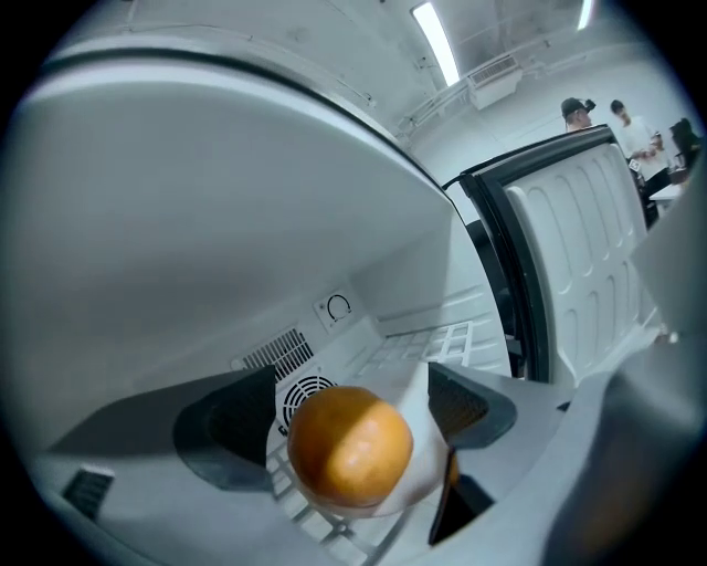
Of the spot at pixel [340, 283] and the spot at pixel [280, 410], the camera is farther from the spot at pixel [340, 283].
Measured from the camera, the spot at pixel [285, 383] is 18.1 cm away.
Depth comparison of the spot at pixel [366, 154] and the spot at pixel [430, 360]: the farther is the spot at pixel [430, 360].
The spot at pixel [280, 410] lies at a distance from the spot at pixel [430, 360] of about 18.8 cm.
